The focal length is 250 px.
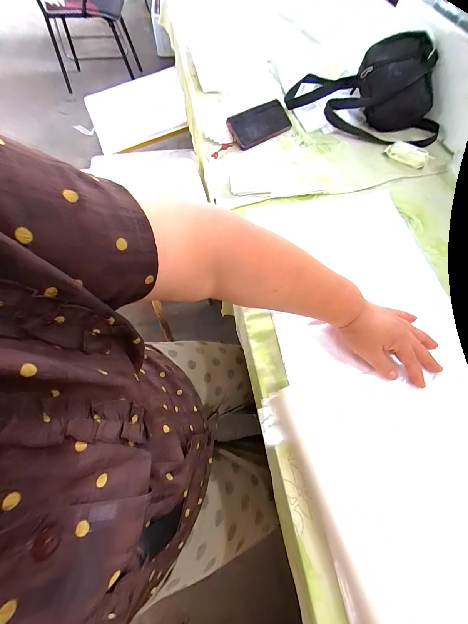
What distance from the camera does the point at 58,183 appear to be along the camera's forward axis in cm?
14.4

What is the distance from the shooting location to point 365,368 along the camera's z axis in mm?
367

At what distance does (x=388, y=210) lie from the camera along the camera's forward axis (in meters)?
0.495

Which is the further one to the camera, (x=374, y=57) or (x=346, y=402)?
(x=374, y=57)

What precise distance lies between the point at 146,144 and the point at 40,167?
1.474 meters

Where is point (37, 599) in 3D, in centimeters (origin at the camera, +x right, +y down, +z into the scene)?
(-10.0, 14.6, 12.5)

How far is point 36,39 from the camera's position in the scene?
1777 millimetres

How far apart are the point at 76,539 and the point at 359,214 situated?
0.587 m

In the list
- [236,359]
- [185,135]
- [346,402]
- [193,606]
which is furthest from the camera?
[185,135]

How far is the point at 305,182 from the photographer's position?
1.753 feet

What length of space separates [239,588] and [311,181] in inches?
41.20

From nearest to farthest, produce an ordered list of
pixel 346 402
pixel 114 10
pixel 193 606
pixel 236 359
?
pixel 346 402, pixel 236 359, pixel 193 606, pixel 114 10

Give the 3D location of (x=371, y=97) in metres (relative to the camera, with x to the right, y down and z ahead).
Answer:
(0.319, -0.497, 0.574)

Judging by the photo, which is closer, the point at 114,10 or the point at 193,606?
the point at 193,606

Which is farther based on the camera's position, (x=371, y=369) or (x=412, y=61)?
(x=412, y=61)

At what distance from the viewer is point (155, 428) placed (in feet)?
0.835

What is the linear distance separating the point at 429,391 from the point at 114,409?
1.332 feet

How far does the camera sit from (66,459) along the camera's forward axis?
0.497ft

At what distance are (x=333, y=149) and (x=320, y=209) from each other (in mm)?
219

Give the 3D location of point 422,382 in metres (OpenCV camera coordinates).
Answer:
(0.266, 0.101, 0.350)

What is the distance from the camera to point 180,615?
66.7 cm

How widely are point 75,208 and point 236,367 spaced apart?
1.471ft

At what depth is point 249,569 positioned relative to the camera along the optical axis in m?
0.671
